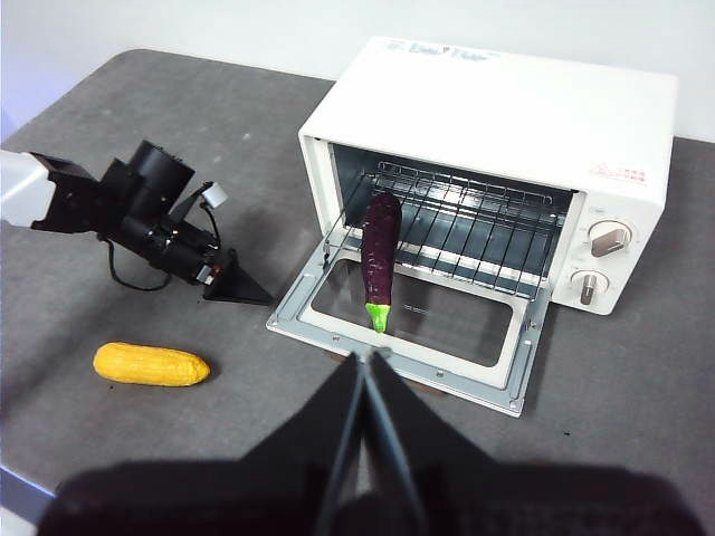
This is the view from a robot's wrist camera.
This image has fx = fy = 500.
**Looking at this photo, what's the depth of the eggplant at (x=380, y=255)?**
The eggplant at (x=380, y=255) sits about 55.7 cm away.

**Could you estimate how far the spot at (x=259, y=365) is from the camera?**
Maybe 59.1 cm.

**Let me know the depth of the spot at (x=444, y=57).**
Roughly 59.8 cm.

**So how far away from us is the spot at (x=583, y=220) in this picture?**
47.4 cm from the camera.

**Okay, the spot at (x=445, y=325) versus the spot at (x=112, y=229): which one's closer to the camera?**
The spot at (x=112, y=229), I think.

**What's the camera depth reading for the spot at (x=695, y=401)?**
It's about 52.2 cm away.

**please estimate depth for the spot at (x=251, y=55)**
The spot at (x=251, y=55) sits about 98.2 cm away.

